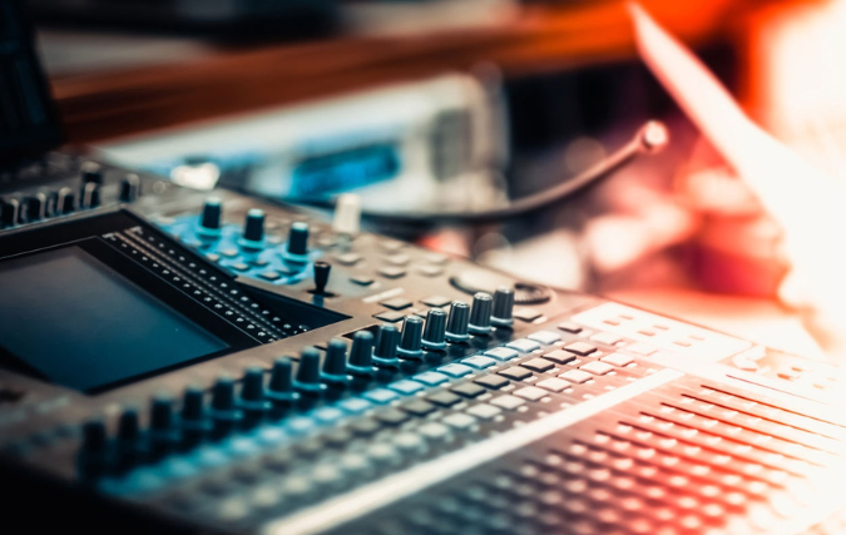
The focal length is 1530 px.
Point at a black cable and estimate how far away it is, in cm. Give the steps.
Position in the image: (550, 196)
Opposite edges: (365, 216), (668, 140)
Apparent size = sqrt((668 - 365)^2 + (216 - 140)^2) = 312 px
True size ≈ 22.7 cm
Distance from the camera = focal length * true size / apparent size = 1530 * 22.7 / 312 = 111.3 cm
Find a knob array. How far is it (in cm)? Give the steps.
Position in the image: (281, 387)
Opposite edges: (82, 459), (510, 301)
Apparent size = sqrt((510 - 82)^2 + (459 - 301)^2) = 456 px
True size ≈ 22.3 cm
Distance from the camera = focal length * true size / apparent size = 1530 * 22.3 / 456 = 74.8 cm
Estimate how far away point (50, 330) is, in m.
0.811
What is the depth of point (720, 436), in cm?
76.3
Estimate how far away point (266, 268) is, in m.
0.926
